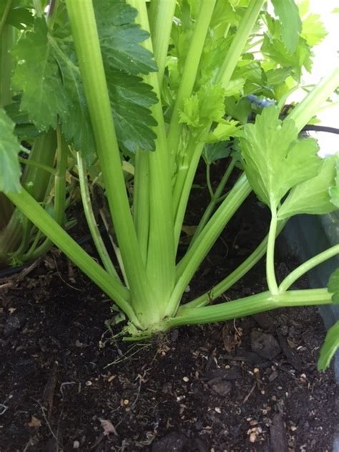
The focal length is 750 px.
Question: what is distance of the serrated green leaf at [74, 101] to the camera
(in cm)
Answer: about 49.4 cm

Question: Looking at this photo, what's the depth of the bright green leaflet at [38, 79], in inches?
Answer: about 18.5 in

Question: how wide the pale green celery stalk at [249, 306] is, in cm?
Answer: about 1.4 cm

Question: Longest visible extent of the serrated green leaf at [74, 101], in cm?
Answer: about 8.2 cm

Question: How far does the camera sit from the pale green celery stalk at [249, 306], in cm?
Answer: about 54.1 cm

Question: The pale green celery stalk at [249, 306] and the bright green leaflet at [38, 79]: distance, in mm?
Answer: about 218 mm

